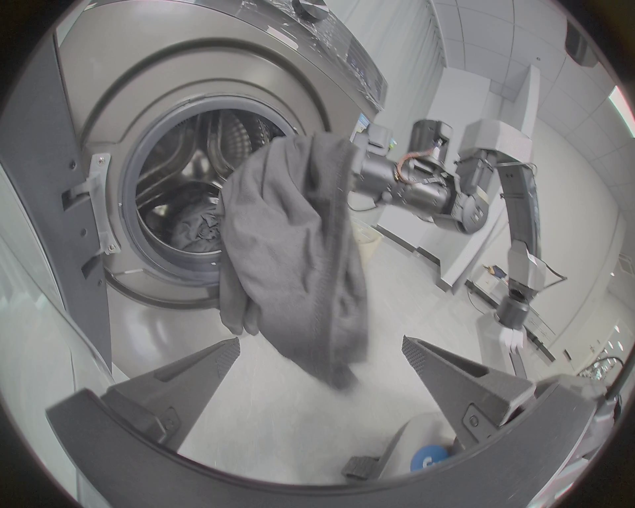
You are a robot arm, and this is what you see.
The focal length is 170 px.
Prompt: How far is the spot at pixel x=363, y=380 from where the picture was taken?
Response: 0.532 metres.

Prompt: Taking depth into account, what's the distance between the spot at pixel x=460, y=301 and the spot at pixel x=191, y=226?
Response: 2.271 metres.

Prompt: Tell me how far into the scene the spot at pixel x=460, y=301 sits, measured from the camera.
Response: 1.486 metres.

Prompt: Looking at this photo, would you say the spot at pixel x=350, y=379 is nearer to the camera than the spot at pixel x=206, y=270? Write 1 for yes and 0 for no.
Response: 0

Prompt: For the log: distance between the spot at pixel x=249, y=367 and the spot at pixel x=350, y=379?
Response: 0.349 metres.

Prompt: Tell me which of the spot at pixel x=191, y=226 and the spot at pixel x=383, y=382 sits nearer to the lens.
Response: The spot at pixel x=191, y=226.

